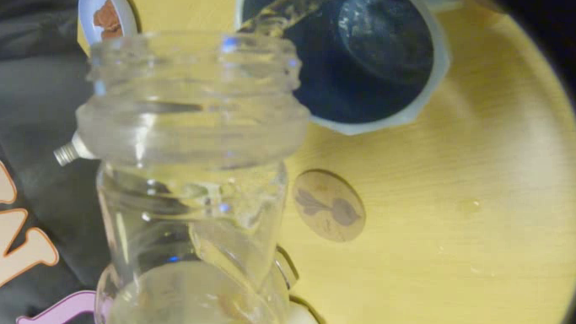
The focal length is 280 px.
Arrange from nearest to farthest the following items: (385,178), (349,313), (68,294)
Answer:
1. (385,178)
2. (349,313)
3. (68,294)

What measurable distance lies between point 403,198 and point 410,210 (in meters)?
0.01

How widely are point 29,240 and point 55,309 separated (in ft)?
0.73

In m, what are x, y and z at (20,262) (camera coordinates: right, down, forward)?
(-0.627, 0.253, 0.385)

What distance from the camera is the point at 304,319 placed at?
1.147 feet

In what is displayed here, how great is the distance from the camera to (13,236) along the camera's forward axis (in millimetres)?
391

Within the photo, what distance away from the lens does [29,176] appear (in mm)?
452

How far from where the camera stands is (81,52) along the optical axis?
57.2cm

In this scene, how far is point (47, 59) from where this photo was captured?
51.0 centimetres

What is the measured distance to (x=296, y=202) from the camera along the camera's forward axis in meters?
0.33

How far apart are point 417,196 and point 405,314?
0.19m

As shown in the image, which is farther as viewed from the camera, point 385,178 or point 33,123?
point 33,123

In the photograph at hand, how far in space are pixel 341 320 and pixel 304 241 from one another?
170 mm

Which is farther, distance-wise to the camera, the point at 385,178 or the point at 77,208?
the point at 77,208

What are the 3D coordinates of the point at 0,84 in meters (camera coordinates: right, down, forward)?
(-0.714, -0.317, 0.418)

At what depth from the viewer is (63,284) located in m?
0.44

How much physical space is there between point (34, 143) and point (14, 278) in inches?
16.22

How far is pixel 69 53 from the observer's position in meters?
0.55

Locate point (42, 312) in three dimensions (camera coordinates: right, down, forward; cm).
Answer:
(-59.0, 41.7, 38.0)

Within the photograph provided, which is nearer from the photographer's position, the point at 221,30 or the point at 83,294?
the point at 221,30

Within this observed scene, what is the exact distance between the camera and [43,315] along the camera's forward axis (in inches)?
14.91

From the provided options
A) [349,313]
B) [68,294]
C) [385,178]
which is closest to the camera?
[385,178]

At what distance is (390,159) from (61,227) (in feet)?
2.26
